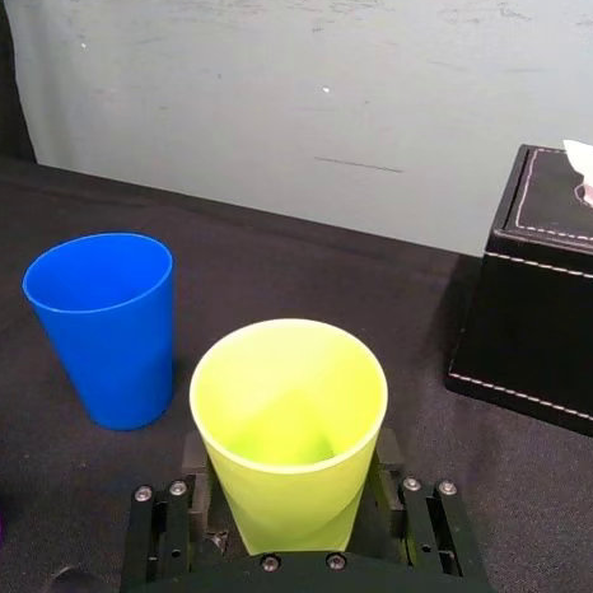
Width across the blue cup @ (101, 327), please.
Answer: 2 in.
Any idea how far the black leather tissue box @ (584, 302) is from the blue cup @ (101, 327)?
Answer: 8 in.
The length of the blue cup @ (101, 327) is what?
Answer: 4 in.
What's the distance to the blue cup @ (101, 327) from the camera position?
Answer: 8 in.
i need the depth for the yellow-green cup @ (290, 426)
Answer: 7 in.
